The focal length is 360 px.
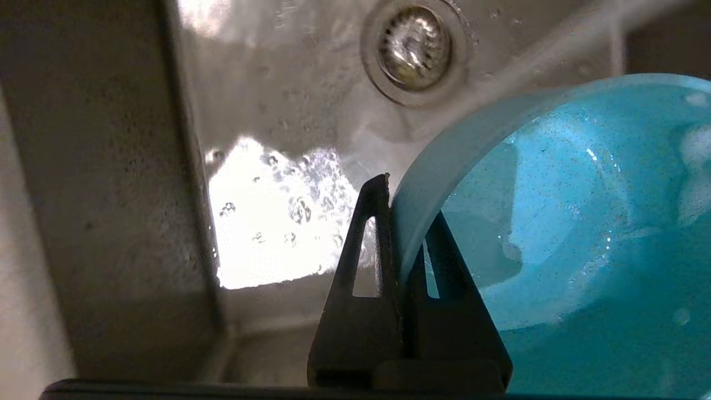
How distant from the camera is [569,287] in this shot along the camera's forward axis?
0.157 meters

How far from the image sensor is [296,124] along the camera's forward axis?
35.4 centimetres

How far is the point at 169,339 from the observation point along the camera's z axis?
26.3cm

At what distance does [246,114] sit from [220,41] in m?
0.068

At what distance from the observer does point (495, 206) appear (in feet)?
0.505

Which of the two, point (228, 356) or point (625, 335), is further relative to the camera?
point (228, 356)

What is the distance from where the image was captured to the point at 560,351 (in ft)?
0.495

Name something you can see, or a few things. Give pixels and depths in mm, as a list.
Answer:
- wet bowl [555, 222]: 154 mm

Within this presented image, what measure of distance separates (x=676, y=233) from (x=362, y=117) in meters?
0.274

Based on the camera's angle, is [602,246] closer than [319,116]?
Yes

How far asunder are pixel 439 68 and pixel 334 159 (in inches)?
5.69

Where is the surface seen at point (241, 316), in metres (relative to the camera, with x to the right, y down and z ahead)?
(-0.118, 0.114, 0.370)

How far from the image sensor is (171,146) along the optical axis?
0.304 metres

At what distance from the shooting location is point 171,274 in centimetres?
27.8

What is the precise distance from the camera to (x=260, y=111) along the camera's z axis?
34.6 centimetres

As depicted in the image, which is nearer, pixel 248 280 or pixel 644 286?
pixel 644 286

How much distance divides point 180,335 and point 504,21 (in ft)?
1.407

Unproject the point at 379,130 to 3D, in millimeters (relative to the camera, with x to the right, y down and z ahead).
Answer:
(23, -77, 371)
